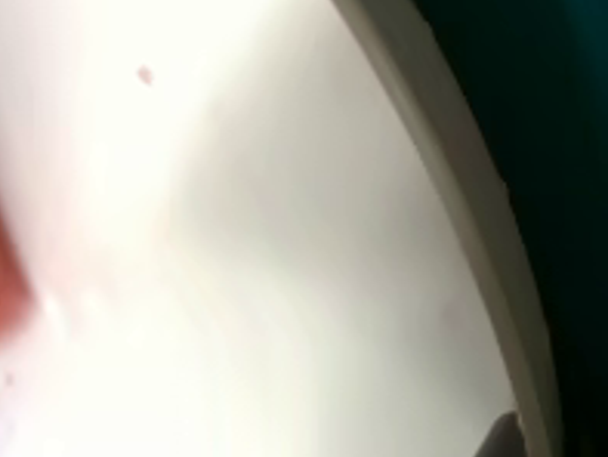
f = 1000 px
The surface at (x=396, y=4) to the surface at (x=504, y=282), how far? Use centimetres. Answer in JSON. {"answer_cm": 2.7}
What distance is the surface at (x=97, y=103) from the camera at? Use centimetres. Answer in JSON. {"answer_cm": 11.1}
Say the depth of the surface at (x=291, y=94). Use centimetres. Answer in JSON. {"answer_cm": 9.7}
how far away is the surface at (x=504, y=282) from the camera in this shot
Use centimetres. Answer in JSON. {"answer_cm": 9.0}
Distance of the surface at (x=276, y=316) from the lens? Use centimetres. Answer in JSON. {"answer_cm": 11.0}
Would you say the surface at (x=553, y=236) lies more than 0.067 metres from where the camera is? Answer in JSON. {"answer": true}
